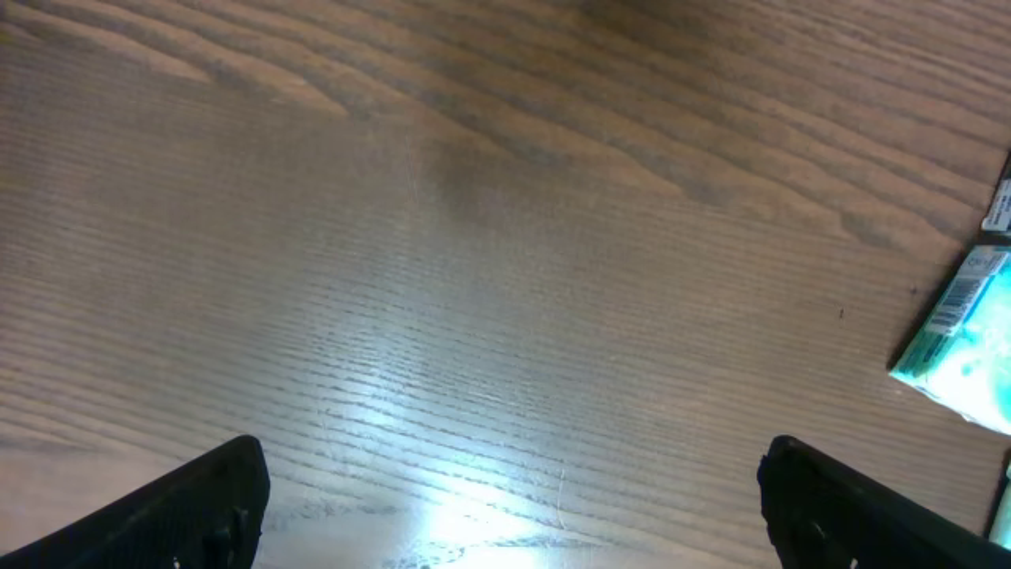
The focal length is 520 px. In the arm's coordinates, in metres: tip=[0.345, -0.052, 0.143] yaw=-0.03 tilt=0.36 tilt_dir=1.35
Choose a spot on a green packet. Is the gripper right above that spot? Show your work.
Green packet: pixel (953, 364)
Going straight down, the gripper lands at: (485, 322)
Offset right in the picture ≈ 0.216 m
Offset up in the picture ≈ -0.016 m
Picture right, in the arm's axes = (cos(yaw), sin(yaw)) = (cos(-0.03), sin(-0.03)) = (1.000, -0.030)
Picture up, in the arm's axes = (-sin(yaw), cos(yaw)) = (0.030, 1.000)
Move = offset right × picture right + offset up × picture up = 0.216 × (1.000, -0.030) + (-0.016) × (0.030, 1.000) = (0.216, -0.022) m
New position = tip + move = (0.345, -0.052) + (0.216, -0.022) = (0.561, -0.074) m
Length of the move = √(0.216² + (-0.022)²) = 0.217 m
Lined up (within 0.02 m)? 0.217 ≥ 0.02, so no
